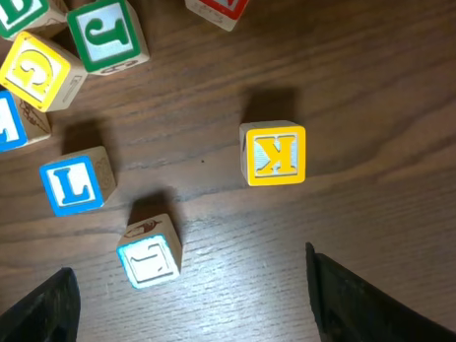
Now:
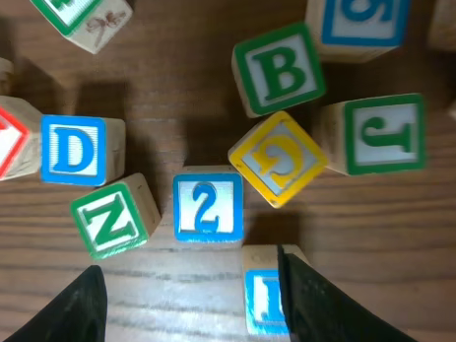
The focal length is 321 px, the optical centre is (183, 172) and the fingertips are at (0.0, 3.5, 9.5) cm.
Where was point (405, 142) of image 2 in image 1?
[121, 36]
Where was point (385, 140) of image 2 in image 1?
[106, 37]
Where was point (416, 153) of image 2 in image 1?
[131, 43]
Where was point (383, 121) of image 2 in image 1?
[101, 22]
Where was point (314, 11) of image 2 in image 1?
out of view
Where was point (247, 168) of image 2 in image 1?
[13, 85]
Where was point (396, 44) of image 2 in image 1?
out of view
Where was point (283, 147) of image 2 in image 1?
[33, 61]
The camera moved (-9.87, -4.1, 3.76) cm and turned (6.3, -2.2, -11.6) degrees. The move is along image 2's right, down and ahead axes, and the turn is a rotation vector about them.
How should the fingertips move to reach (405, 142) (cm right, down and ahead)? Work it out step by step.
In image 1: (121, 36)
Lens distortion: small
With the camera's turn undone = (121, 36) rotated by (-6.3, 2.2, 11.6) degrees = (160, 68)
Shift in x = 160 - 405 = -245 px
Pixels from centre = 160 - 183 = -23 px
Depth = (focal length × move right - pixels from centre × move ahead) / shift = (321 × (-9.87) - (-23) × 3.76) / (-245) = (-3168.27 - (-86.48)) / (-245) = -3081.79 / (-245) = 12.6 cm
Right of the camera = (x - centre x) × depth / focal length = (405 - 183) × 12.6 / 321 = 8.7 cm
Down from the camera = (y - centre y) × depth / focal length = (142 - 172) × 12.6 / 321 = -1.2 cm
From the fingertips = (right, down, depth) - fingertips = (8.7, -1.2, 12.6) - (0.0, 3.5, 9.5) = (8.7, -4.7, 3.1) cm
Would closing now pinch that exact spot? no
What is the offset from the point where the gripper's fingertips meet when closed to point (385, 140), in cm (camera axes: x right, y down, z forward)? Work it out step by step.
In image 1: (106, 37)
Lens distortion: small
With the camera's turn undone = (106, 37) rotated by (-6.3, 2.2, 11.6) degrees = (145, 67)
Shift in x = 145 - 385 = -240 px
Pixels from centre = 145 - 183 = -38 px
Depth = (focal length × move right - pixels from centre × move ahead) / shift = (321 × (-9.87) - (-38) × 3.76) / (-240) = (-3168.27 - (-142.88)) / (-240) = -3025.39 / (-240) = 12.6 cm
Right of the camera = (x - centre x) × depth / focal length = (385 - 183) × 12.6 / 321 = 7.9 cm
Down from the camera = (y - centre y) × depth / focal length = (140 - 172) × 12.6 / 321 = -1.3 cm
From the fingertips = (right, down, depth) - fingertips = (7.9, -1.3, 12.6) - (0.0, 3.5, 9.5) = (7.9, -4.8, 3.1) cm
Would closing now pinch that exact spot? no
